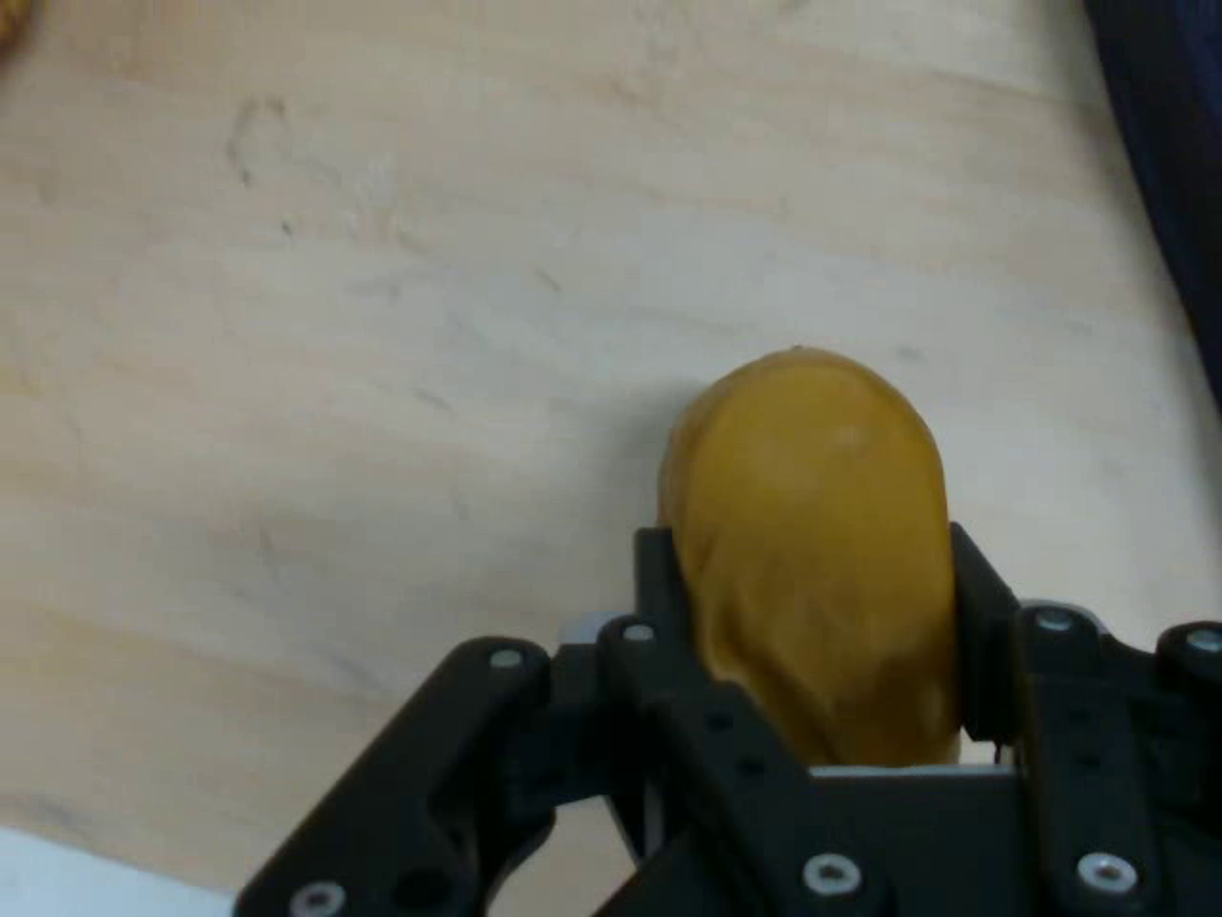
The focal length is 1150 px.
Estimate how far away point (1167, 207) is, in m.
0.242
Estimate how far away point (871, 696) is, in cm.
16.3
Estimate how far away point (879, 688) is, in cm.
16.3
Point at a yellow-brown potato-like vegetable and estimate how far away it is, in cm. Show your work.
Location: (833, 625)
Opposite edges: (684, 572), (950, 549)
Size in the image = √((950 - 684)² + (572 - 549)²) = 267 px
Real size ≈ 3.9 cm
Distance from the camera = focal length · real size / size in the image = 1150 · 3.9 / 267 = 16.8 cm
